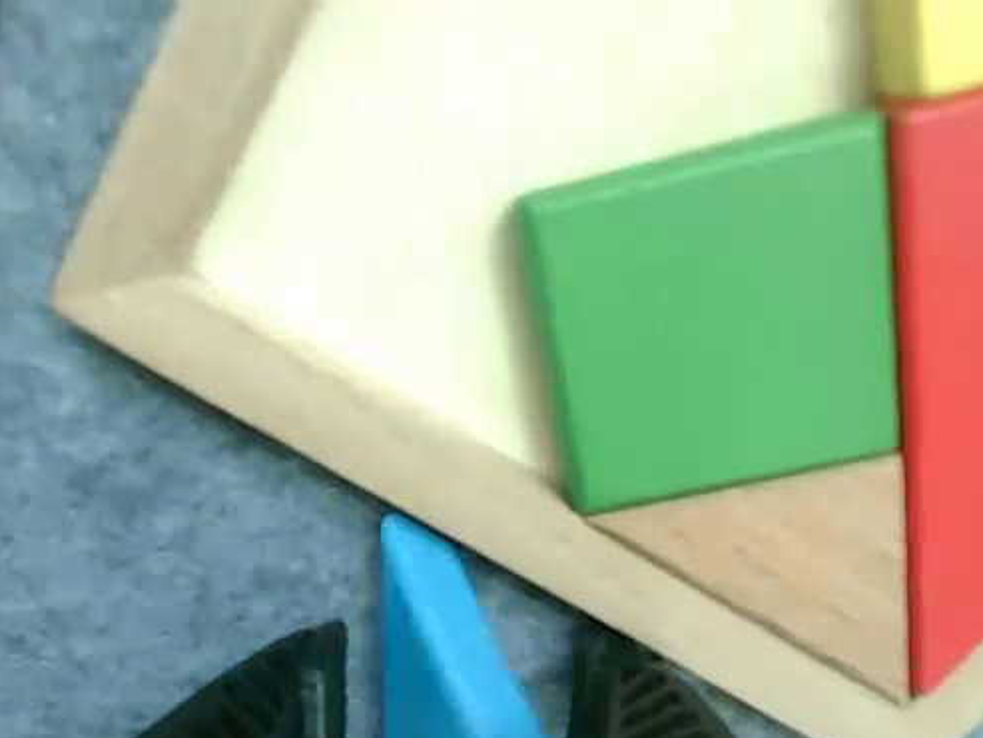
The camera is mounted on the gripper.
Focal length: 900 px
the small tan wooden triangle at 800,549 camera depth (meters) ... 0.105
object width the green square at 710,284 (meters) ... 0.035
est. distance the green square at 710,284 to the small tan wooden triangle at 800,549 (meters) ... 0.034
